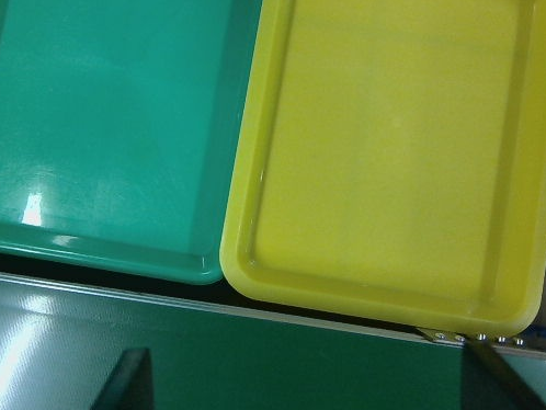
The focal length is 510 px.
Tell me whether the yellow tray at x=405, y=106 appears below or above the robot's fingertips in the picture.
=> above
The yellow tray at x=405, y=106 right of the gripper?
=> yes
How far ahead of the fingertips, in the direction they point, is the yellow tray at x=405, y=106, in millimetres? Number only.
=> 294
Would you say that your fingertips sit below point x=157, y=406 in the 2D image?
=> no
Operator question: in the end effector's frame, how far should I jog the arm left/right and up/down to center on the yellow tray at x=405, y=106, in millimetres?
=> right 108, up 83
